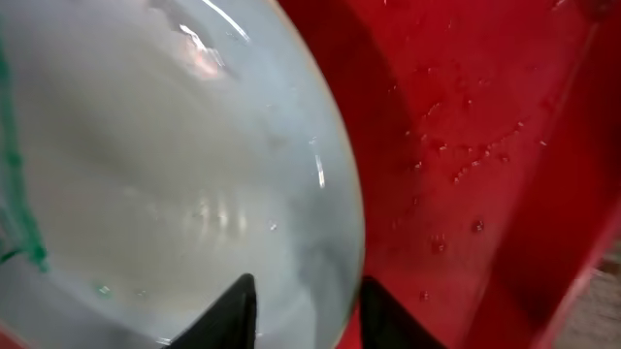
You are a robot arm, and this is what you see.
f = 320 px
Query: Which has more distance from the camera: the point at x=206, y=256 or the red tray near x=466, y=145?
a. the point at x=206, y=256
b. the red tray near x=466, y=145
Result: a. the point at x=206, y=256
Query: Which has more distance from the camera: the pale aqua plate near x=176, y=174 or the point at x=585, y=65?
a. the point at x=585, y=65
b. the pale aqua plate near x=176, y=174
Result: b. the pale aqua plate near x=176, y=174
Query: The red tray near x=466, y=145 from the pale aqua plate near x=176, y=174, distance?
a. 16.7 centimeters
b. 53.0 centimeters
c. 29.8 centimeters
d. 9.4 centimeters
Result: d. 9.4 centimeters
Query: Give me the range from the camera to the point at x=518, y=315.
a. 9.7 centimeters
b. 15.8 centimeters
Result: a. 9.7 centimeters
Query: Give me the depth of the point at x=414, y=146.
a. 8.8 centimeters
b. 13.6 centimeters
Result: a. 8.8 centimeters
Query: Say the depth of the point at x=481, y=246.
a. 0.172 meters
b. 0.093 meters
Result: b. 0.093 meters
